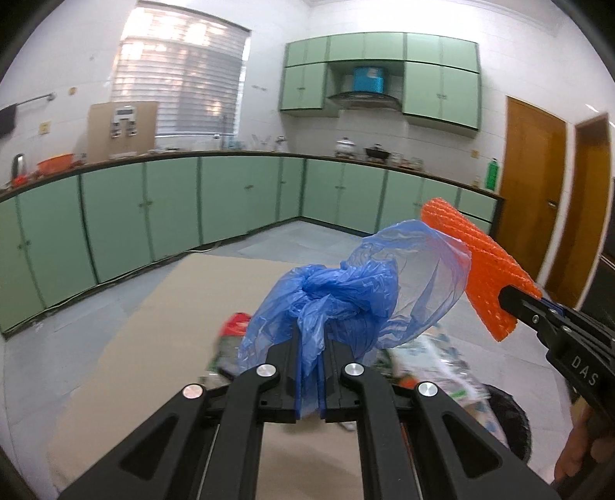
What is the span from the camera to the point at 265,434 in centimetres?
18.5

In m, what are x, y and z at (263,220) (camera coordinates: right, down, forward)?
(-0.426, -0.288, 2.248)

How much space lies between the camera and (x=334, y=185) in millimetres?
2438

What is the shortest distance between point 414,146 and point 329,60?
4.555ft

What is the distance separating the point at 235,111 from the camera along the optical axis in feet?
6.957

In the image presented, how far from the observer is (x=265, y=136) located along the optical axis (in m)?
2.579

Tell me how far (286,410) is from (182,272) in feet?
1.604

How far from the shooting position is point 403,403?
0.062 meters

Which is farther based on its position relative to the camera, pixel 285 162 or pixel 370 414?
pixel 285 162

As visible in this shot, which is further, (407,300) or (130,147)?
(130,147)

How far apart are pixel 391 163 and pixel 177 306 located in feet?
7.610

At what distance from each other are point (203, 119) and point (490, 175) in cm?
276.2

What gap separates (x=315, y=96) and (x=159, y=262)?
7.659 feet

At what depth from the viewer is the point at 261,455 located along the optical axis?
161mm

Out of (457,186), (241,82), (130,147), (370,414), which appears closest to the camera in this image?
(370,414)

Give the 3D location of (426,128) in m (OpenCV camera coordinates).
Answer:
(1.314, -1.367, 2.162)

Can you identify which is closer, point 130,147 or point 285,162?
point 130,147

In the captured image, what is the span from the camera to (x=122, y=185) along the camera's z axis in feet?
3.453

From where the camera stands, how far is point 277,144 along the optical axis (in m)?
2.762

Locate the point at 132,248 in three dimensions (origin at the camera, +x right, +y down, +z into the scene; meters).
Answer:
(-1.121, -0.028, 1.225)

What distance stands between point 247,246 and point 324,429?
5.966ft

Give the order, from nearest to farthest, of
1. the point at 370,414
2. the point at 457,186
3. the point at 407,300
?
the point at 370,414 → the point at 407,300 → the point at 457,186

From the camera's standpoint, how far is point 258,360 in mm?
111
